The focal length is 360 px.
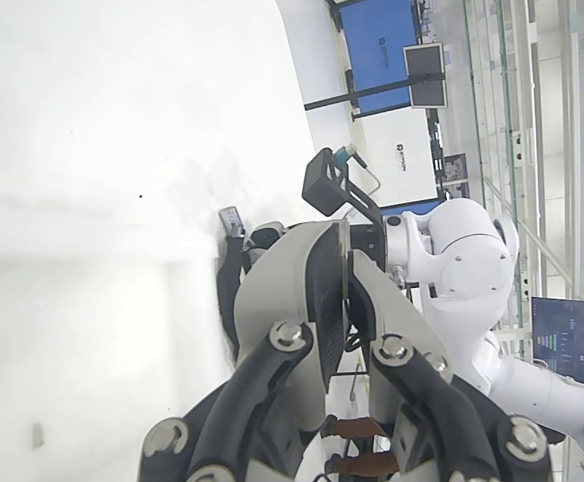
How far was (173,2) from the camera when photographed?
37.9 cm

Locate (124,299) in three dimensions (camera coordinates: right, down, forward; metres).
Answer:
(-0.113, 0.040, 0.258)

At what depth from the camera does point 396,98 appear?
3842 millimetres

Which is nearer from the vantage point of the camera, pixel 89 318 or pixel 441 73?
pixel 89 318

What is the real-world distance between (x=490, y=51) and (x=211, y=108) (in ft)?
16.991

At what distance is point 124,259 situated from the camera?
0.268m

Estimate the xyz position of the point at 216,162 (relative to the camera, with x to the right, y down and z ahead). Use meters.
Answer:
(-0.082, -0.086, 0.412)

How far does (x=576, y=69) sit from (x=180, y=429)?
17.332 feet

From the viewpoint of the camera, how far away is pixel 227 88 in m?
0.458

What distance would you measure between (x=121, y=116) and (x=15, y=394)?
0.204 m

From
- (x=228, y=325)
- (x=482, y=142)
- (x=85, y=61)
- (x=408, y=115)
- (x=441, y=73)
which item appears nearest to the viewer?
(x=85, y=61)

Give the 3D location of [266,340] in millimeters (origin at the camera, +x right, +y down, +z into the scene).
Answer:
(-7, 26, 94)

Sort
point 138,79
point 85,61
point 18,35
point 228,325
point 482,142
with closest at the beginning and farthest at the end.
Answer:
point 18,35 < point 85,61 < point 138,79 < point 228,325 < point 482,142

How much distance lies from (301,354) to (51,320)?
7.11 inches

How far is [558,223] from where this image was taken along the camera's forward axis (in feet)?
15.372

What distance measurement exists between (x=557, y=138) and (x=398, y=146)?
2311mm

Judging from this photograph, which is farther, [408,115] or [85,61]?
[408,115]

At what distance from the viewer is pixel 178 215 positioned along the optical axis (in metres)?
0.338

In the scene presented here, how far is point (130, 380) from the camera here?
0.247 m

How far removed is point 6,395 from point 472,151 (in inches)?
216.91

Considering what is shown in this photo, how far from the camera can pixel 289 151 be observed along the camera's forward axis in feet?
2.042

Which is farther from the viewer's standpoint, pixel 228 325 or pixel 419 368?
pixel 228 325

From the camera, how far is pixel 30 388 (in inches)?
7.56
